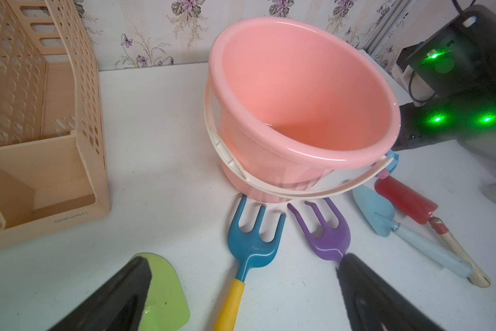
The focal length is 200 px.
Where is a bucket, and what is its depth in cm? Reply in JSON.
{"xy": [311, 118], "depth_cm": 34.5}
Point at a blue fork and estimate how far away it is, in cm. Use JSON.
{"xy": [254, 252], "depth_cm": 26.3}
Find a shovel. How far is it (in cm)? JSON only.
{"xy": [377, 209], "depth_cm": 35.6}
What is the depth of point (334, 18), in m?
0.59
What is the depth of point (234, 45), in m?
0.23
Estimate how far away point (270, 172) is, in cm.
22.4
